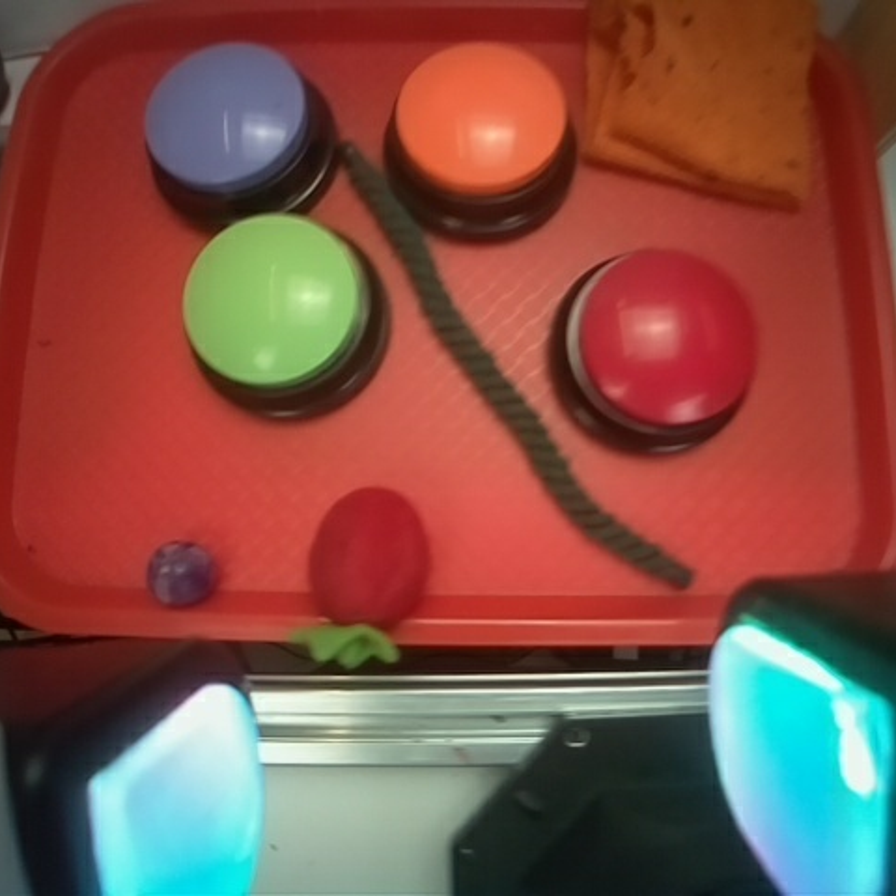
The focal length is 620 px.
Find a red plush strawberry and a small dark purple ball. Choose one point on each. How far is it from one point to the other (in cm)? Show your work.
Red plush strawberry: pixel (368, 557), depth ≈ 22.3 cm
Small dark purple ball: pixel (180, 574), depth ≈ 23.3 cm
Difference in the image plane ≈ 7.6 cm
Depth difference = 23.3 − 22.3 = 1.0 cm
Straight-line distance = √(difference in the image plane² + depth difference²) = √(7.6² + 1.0²) = 7.7 cm
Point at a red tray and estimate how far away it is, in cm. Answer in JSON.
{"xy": [55, 467], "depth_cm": 26.0}
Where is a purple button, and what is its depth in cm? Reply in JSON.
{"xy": [226, 118], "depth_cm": 25.3}
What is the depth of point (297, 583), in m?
0.253
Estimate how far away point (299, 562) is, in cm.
25.4
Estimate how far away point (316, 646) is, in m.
0.218
